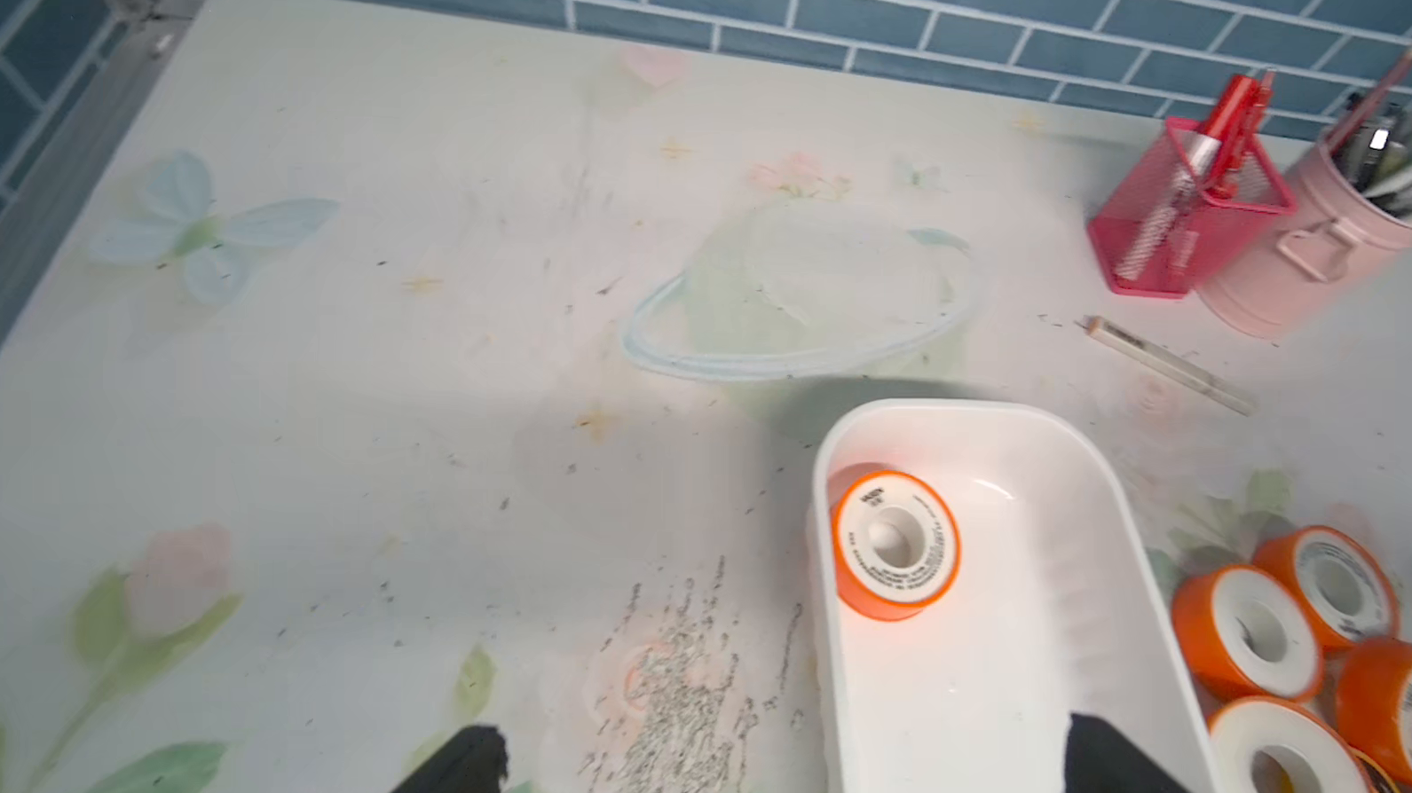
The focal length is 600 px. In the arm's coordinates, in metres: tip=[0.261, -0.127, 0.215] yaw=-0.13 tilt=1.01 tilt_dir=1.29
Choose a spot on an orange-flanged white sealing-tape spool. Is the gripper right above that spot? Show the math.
Orange-flanged white sealing-tape spool: at (896, 529)
Spot straight below the gripper: (675, 745)
Error right in the image ≈ 0.110 m
Error up in the image ≈ 0.097 m
Image right, in the arm's axes = (cos(yaw), sin(yaw)) = (cos(-0.13), sin(-0.13)) = (0.992, -0.130)
Image up, in the arm's axes = (-sin(yaw), cos(yaw)) = (0.130, 0.992)
Move = error right × image right + error up × image up = 0.110 × (0.992, -0.130) + 0.097 × (0.130, 0.992) = (0.122, 0.082) m
Target = tip + move = (0.261, -0.127) + (0.122, 0.082) = (0.383, -0.045) m
Length of the move = √(0.122² + 0.082²) = 0.147 m
Lined up (within 0.02 m)? 0.147 ≥ 0.02, so no
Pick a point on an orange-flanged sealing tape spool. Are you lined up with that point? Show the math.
Orange-flanged sealing tape spool: at (1322, 566)
Spot straight below the gripper: (675, 745)
Error right in the image ≈ 0.394 m
Error up in the image ≈ 0.093 m
Image right, in the arm's axes = (cos(yaw), sin(yaw)) = (cos(-0.13), sin(-0.13)) = (0.992, -0.130)
Image up, in the arm's axes = (-sin(yaw), cos(yaw)) = (0.130, 0.992)
Move = error right × image right + error up × image up = 0.394 × (0.992, -0.130) + 0.093 × (0.130, 0.992) = (0.403, 0.041) m
Target = tip + move = (0.261, -0.127) + (0.403, 0.041) = (0.664, -0.086) m
Length of the move = √(0.403² + 0.041²) = 0.405 m
Lined up (within 0.02 m)? 0.405 ≥ 0.02, so no
